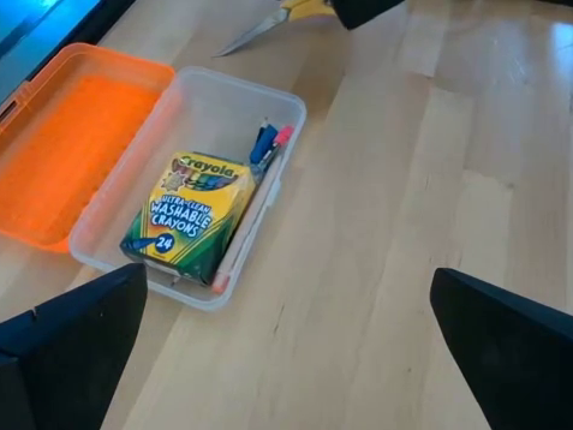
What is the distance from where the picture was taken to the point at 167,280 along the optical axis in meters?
0.310

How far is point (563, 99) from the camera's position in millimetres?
443

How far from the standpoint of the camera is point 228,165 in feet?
1.044

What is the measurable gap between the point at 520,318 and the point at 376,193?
0.292 m

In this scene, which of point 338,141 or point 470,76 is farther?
point 470,76

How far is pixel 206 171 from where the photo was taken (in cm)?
31.7

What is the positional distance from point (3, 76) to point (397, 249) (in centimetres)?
46.5

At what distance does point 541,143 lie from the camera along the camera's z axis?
1.340 feet

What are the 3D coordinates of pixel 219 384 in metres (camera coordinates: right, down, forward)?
(-0.049, 0.124, 0.277)

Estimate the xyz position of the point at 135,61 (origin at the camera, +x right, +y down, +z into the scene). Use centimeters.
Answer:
(-16.2, -16.4, 40.4)

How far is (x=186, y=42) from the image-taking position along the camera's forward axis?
0.458m

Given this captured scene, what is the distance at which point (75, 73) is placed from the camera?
1.356ft

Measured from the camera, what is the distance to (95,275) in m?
0.311

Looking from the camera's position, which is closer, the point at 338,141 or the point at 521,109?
the point at 338,141

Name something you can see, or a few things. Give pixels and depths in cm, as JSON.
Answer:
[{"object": "green-yellow crayon box", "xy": [192, 208], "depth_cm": 30.0}, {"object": "red-tipped pencil", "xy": [240, 244], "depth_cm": 30.8}]

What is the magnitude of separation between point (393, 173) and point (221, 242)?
0.182 metres

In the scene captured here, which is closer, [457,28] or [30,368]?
[30,368]

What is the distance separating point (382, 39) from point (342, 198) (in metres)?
0.236
